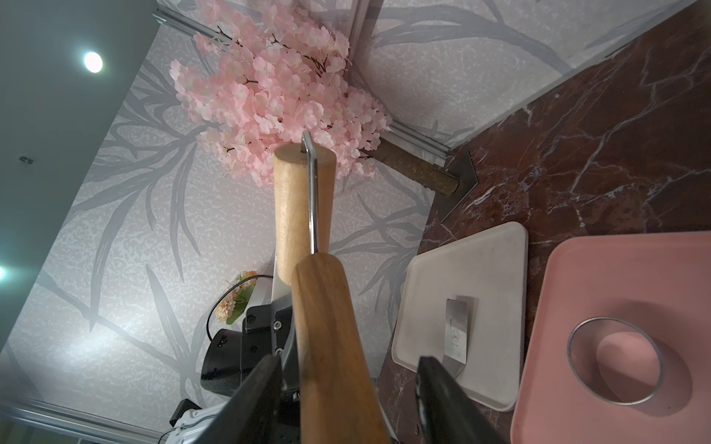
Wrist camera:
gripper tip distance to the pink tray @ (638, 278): 33.8 cm
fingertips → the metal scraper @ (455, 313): 44.8 cm
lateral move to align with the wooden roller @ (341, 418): left 0.2 cm
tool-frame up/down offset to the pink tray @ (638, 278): down 7.3 cm
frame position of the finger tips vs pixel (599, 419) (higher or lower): higher
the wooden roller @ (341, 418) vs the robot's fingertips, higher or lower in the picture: lower
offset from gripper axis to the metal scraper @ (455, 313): right 20.4 cm, down 26.9 cm
